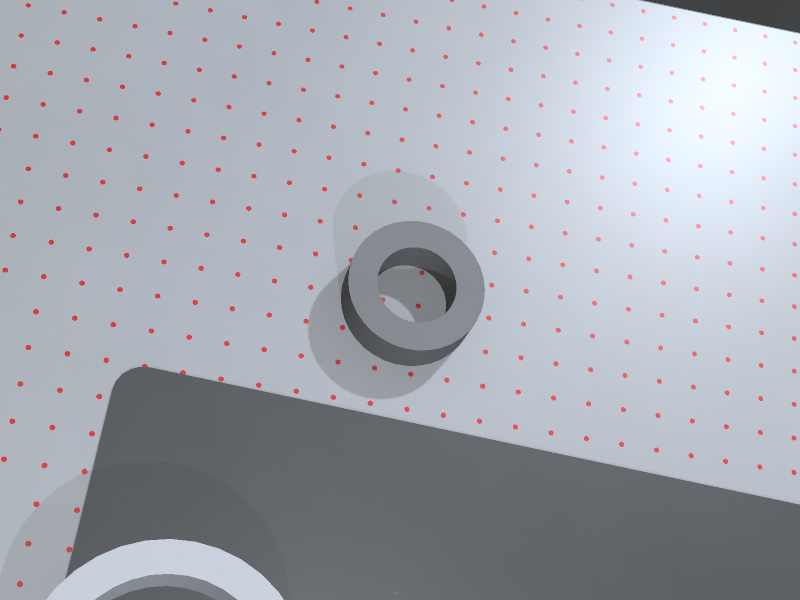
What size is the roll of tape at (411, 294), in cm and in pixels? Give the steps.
Actual size ≈ 5.8 cm
Edges: (380, 357), (444, 229)
Size in pixels = sqrt((444 - 380)^2 + (357 - 229)^2) = 143 px
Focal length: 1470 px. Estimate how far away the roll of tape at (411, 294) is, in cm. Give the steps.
Depth = focal length * actual size / size in pixels = 1470 * 5.8 / 143 = 59.6 cm
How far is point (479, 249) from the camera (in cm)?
61.1
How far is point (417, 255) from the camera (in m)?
0.592
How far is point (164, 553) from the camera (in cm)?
51.7
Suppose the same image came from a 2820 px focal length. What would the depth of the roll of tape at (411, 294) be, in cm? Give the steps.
Depth = focal length * actual size / size in pixels = 2820 * 5.8 / 143 = 114.4 cm
